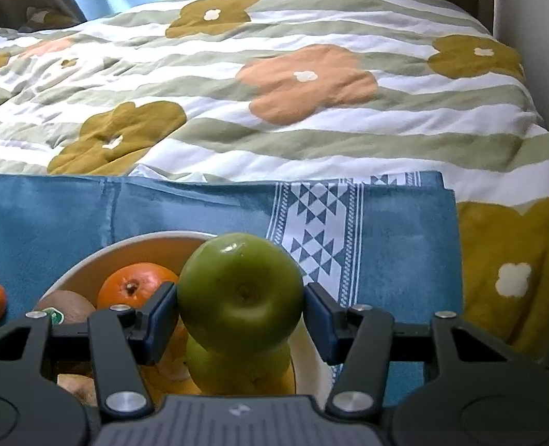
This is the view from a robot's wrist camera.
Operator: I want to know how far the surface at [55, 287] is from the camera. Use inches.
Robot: 9.2 in.
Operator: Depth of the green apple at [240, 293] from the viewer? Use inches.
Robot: 4.9 in.
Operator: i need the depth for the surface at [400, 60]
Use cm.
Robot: 74.7 cm.
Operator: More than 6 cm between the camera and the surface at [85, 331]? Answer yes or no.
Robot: Yes.
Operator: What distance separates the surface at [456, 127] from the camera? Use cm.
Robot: 58.5 cm.
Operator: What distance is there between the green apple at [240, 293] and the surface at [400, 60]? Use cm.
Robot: 77.7 cm.
